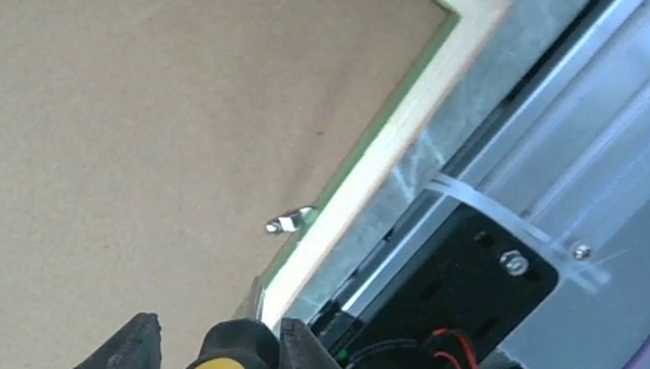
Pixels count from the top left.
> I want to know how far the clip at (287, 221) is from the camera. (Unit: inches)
11 in
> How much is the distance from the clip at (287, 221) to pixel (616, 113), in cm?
16 cm
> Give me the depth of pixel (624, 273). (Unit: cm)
35 cm
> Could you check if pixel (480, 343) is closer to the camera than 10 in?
No
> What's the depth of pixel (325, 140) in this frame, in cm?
28 cm
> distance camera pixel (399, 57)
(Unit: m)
0.27 m
